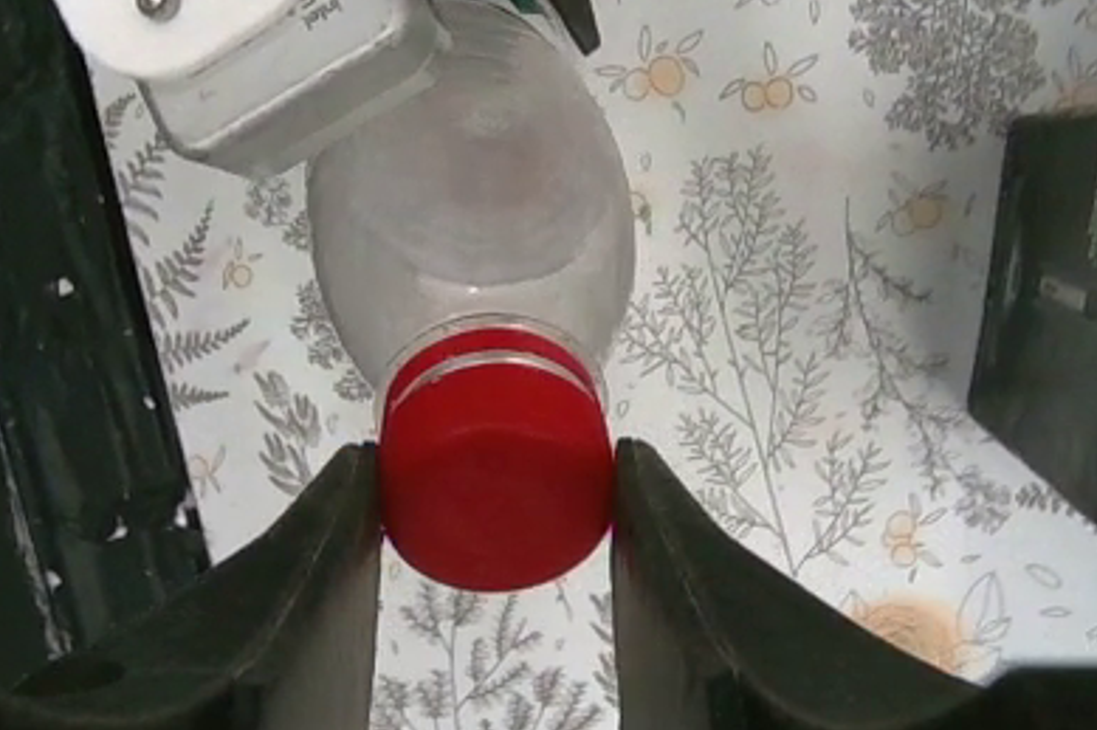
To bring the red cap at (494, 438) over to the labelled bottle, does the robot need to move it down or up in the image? up
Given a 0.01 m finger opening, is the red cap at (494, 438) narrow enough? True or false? false
